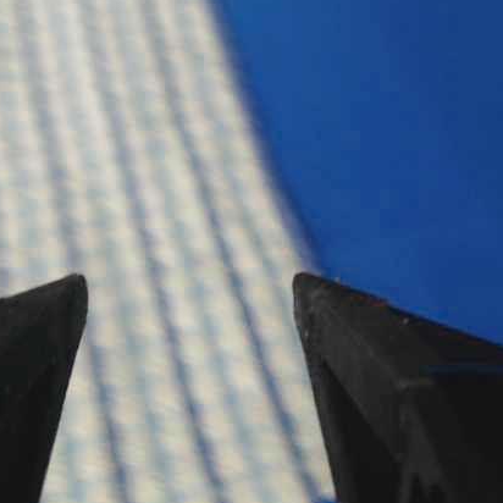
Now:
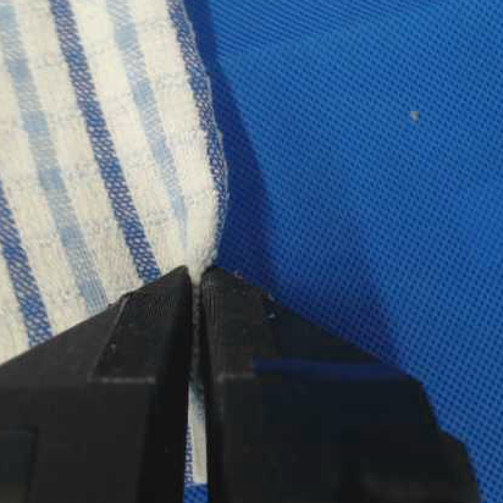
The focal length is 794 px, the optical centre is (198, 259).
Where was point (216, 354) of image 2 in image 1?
on the gripper
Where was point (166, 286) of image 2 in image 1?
on the gripper
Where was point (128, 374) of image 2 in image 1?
on the gripper
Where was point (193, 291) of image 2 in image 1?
on the gripper
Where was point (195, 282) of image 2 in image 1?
on the gripper
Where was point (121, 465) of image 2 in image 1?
on the gripper
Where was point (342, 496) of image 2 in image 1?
on the gripper
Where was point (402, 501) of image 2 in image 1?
on the gripper
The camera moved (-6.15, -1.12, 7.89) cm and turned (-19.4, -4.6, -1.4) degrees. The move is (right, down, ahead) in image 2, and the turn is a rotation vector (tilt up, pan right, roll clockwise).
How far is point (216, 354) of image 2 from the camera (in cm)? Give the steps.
In image 1: it moves with the camera, so can't triangulate
Estimated depth ≈ 10.9 cm
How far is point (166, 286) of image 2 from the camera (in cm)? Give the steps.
In image 1: it moves with the camera, so can't triangulate
Estimated depth ≈ 13.8 cm
